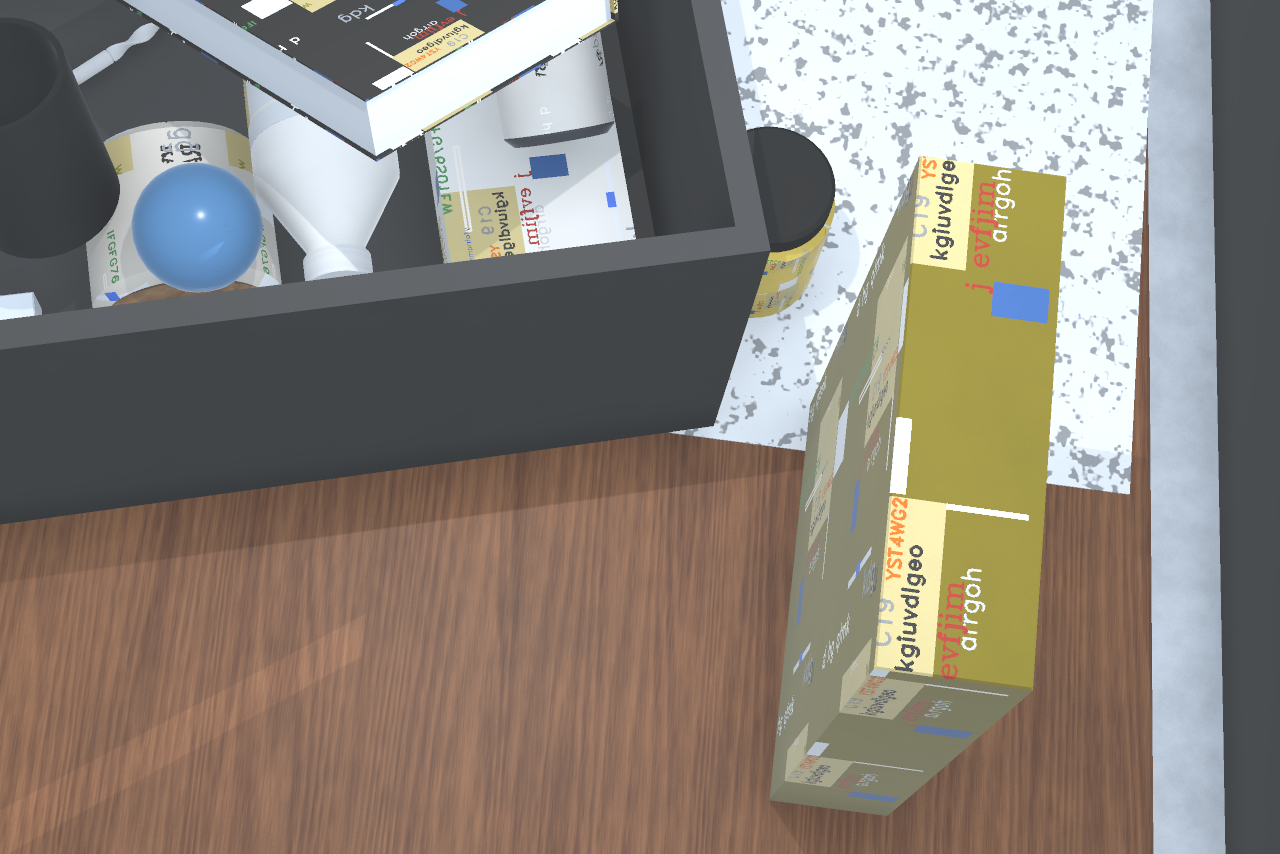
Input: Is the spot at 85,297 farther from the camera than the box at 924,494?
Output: Yes.
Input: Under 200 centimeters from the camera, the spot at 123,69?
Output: Yes.
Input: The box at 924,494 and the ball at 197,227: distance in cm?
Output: 35.1 centimeters.
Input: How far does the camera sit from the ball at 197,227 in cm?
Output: 95.5 centimeters.
